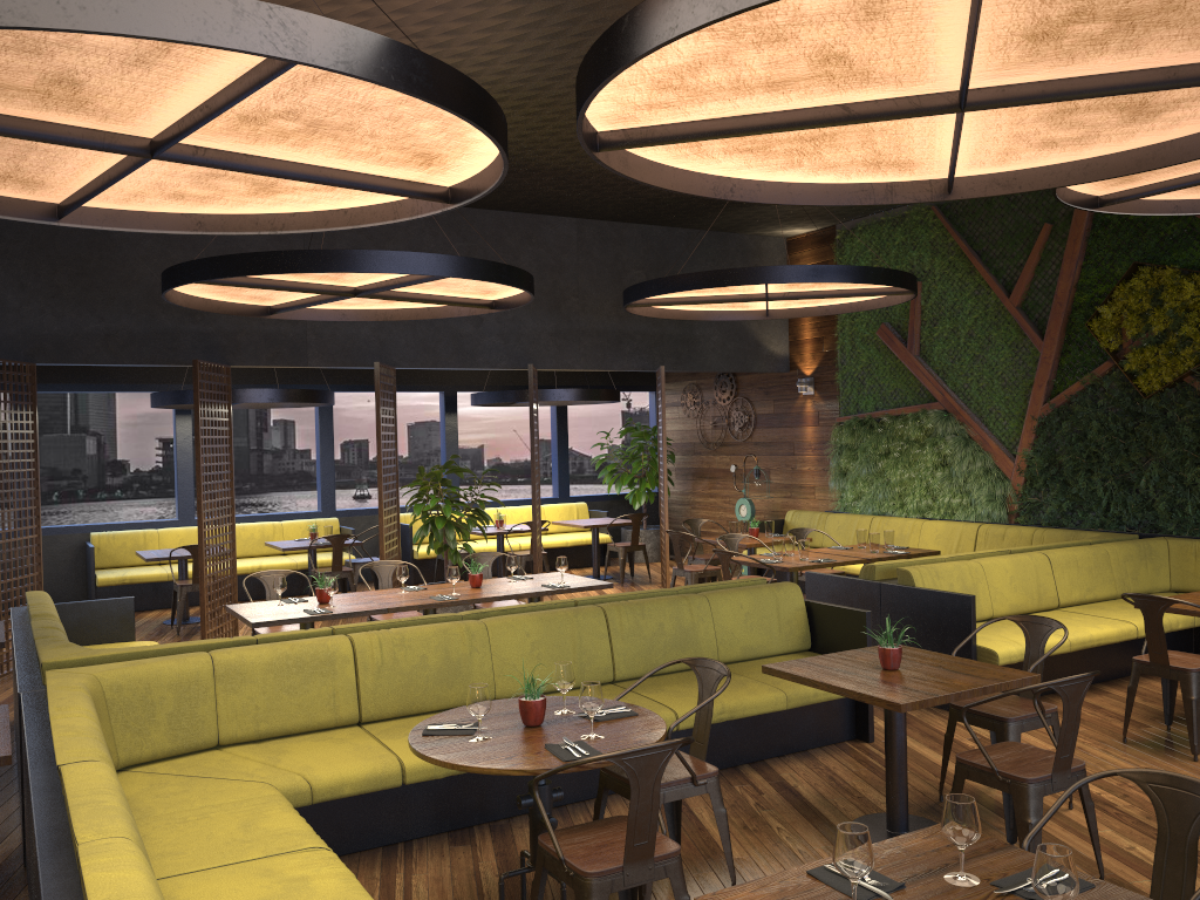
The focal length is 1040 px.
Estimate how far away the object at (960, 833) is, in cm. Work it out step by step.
Endpoints: (961, 793), (961, 886)
Real size ~ 23.4 cm
Size in pixels = 886 - 793 = 93 px
Depth = focal length * real size / size in pixels = 1040 * 23.4 / 93 = 261.7 cm
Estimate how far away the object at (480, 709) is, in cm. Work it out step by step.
Endpoints: (476, 685), (482, 740)
Real size ~ 21.3 cm
Size in pixels = sqrt((482 - 476)**2 + (740 - 685)**2) = 55 px
Depth = focal length * real size / size in pixels = 1040 * 21.3 / 55 = 402.8 cm
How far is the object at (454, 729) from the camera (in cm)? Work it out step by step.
Endpoints: (422, 730), (479, 730)
Real size ~ 22.4 cm
Size in pixels = 479 - 422 = 57 px
Depth = focal length * real size / size in pixels = 1040 * 22.4 / 57 = 408.7 cm
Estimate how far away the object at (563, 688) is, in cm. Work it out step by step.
Endpoints: (563, 663), (564, 715)
Real size ~ 21.5 cm
Size in pixels = sqrt((564 - 563)**2 + (715 - 663)**2) = 52 px
Depth = focal length * real size / size in pixels = 1040 * 21.5 / 52 = 430.0 cm
